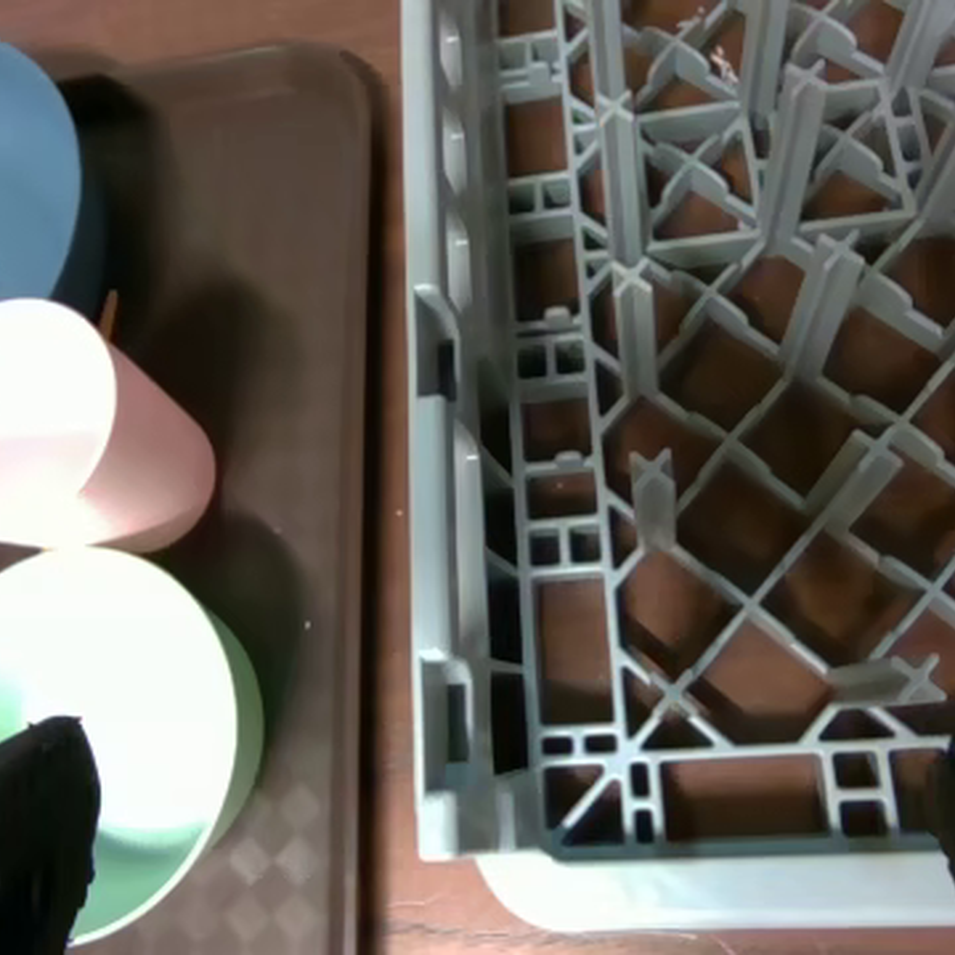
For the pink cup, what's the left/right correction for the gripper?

Left 15.5 cm.

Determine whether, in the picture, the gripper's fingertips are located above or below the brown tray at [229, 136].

Below.

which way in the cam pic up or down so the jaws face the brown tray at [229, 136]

Up.

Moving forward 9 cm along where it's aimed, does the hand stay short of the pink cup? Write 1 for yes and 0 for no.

1

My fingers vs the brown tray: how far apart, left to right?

Left 12.2 cm.

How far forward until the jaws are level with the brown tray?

Approximately 33.1 cm.

